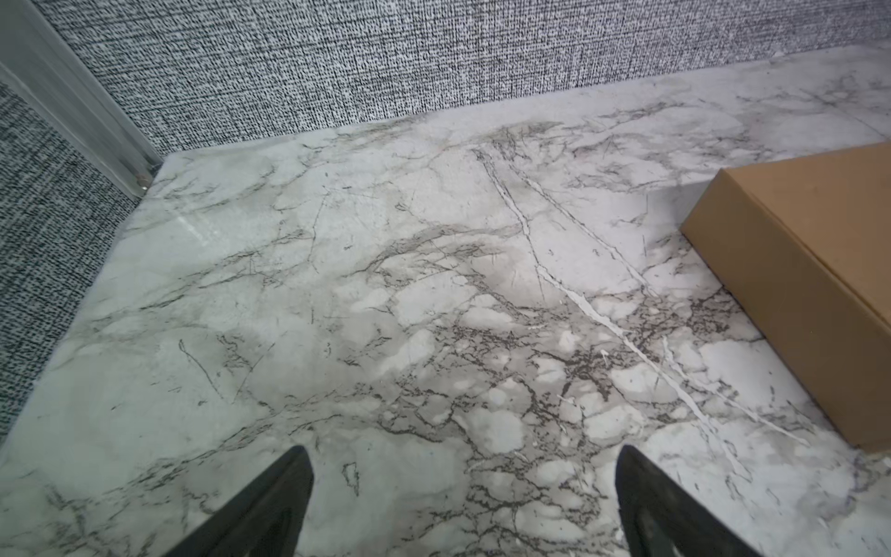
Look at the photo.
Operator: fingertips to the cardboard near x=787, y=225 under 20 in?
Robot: Yep.
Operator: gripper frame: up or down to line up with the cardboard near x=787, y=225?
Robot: Up.
